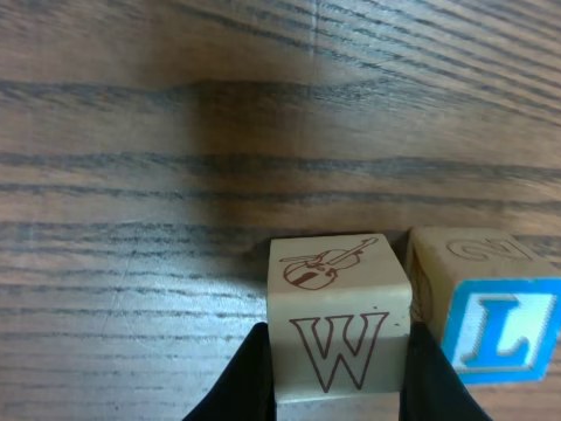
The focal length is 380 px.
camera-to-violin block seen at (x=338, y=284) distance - 0.08 m
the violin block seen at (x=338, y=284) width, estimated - 0.03 m
